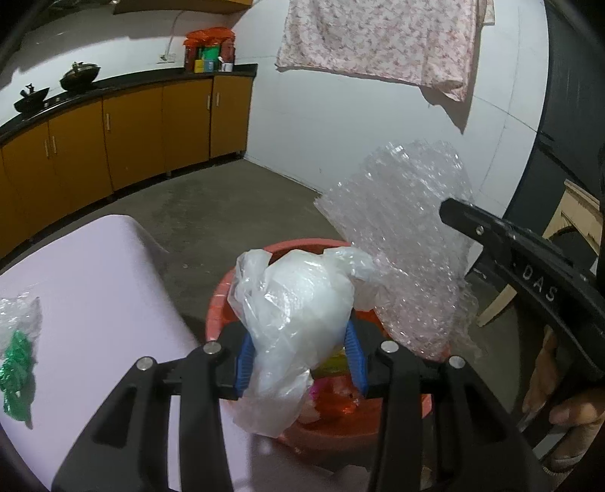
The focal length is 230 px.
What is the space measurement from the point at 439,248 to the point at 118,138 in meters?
1.600

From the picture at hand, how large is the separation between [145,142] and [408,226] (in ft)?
5.261

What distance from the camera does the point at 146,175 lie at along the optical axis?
127.4 centimetres

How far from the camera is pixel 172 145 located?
1.303 metres

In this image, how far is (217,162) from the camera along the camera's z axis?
1772mm

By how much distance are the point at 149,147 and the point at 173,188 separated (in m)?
0.340

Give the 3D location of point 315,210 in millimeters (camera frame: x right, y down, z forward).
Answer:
(83, -228, 1397)

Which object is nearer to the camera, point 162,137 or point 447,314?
point 447,314

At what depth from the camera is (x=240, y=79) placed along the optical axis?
1368 millimetres

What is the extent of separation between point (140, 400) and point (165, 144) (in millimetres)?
1665

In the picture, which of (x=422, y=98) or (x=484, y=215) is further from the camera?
(x=422, y=98)

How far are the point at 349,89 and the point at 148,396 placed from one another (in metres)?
1.444

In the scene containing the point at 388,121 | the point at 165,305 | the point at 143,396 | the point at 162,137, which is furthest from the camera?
the point at 162,137

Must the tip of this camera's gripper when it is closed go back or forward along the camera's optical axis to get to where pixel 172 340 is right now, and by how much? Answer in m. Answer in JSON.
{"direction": "forward", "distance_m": 0.050}

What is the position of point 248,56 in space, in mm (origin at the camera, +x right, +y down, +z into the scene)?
(-427, -1550, 1367)

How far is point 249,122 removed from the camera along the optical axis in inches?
66.26

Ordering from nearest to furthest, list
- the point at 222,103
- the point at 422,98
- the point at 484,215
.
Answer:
the point at 484,215 < the point at 422,98 < the point at 222,103

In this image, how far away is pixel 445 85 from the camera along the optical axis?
0.702 m

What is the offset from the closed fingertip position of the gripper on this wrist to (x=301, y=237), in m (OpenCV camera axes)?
(0.001, -0.085, 1.034)

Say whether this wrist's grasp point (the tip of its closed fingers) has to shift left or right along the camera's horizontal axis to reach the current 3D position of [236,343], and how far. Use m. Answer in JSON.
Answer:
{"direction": "left", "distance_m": 0.025}

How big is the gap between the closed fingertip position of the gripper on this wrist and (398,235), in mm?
83

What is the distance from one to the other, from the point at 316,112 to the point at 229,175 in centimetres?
77.3

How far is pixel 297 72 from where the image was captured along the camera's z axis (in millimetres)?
1220

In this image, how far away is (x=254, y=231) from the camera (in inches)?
45.06

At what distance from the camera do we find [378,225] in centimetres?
15.9

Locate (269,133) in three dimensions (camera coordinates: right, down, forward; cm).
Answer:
(-24.4, -86.9, 161.0)

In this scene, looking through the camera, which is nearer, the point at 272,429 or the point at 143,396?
the point at 143,396
